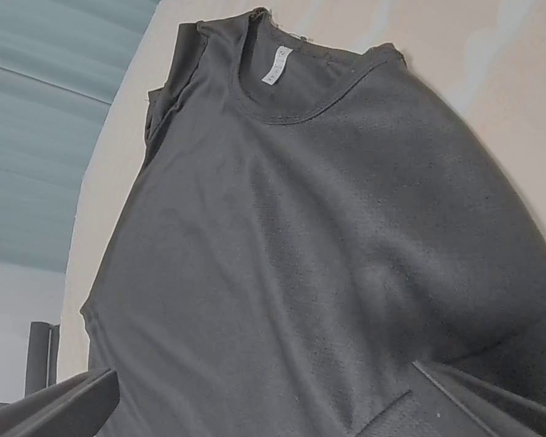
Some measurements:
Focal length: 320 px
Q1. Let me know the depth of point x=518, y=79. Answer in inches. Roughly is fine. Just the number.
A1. 4

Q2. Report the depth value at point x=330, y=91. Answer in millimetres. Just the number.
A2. 176

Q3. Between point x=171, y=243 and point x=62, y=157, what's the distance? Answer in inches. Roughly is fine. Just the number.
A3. 72

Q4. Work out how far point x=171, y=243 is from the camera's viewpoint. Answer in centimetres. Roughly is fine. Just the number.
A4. 31

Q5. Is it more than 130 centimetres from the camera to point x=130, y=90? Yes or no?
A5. No

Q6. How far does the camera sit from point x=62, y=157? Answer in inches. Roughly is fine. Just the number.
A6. 65

